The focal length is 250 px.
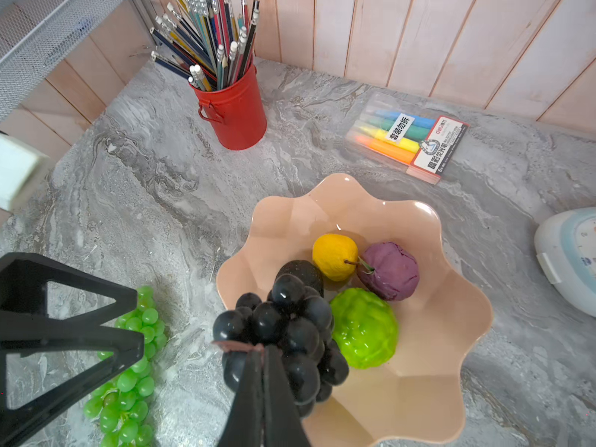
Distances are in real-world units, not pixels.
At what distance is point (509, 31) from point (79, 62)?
2.446 ft

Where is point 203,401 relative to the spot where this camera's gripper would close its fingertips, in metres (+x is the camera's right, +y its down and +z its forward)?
(-0.095, 0.148, 0.191)

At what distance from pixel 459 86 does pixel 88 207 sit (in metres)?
0.64

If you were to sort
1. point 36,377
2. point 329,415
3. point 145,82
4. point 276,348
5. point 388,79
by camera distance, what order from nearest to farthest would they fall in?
point 276,348 < point 329,415 < point 36,377 < point 388,79 < point 145,82

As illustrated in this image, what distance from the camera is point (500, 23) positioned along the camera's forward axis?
0.35m

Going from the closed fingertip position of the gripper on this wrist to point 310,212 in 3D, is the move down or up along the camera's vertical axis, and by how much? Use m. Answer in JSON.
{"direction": "up", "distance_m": 0.062}

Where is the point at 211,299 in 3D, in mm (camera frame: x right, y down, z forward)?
(-119, 96, 327)

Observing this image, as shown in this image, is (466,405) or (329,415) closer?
(329,415)

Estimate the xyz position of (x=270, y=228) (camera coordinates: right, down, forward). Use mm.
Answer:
(-36, 6, 311)

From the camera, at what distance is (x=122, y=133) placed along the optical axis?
45.7cm

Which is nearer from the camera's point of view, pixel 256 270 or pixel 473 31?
pixel 256 270

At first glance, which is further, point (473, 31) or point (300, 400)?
point (473, 31)

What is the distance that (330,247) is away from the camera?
0.935 ft

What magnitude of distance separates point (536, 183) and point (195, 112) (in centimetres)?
52.3

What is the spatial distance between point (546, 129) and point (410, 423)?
15.40 inches

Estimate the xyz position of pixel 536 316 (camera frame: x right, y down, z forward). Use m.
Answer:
(0.243, 0.089, 0.306)

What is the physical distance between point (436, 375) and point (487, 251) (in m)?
0.16

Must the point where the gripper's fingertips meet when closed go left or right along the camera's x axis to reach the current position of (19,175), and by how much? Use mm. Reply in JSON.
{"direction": "left", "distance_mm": 122}

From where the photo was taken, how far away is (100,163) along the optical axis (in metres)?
0.43

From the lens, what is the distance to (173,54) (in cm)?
29.8

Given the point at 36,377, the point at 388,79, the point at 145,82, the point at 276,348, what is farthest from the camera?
the point at 145,82

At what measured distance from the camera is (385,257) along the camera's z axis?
26.4 cm

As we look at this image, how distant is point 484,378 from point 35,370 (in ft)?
1.82

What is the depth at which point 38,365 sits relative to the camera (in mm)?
306

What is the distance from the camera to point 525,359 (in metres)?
0.29

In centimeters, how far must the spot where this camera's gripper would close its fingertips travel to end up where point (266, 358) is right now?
1.1

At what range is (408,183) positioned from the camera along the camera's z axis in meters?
0.37
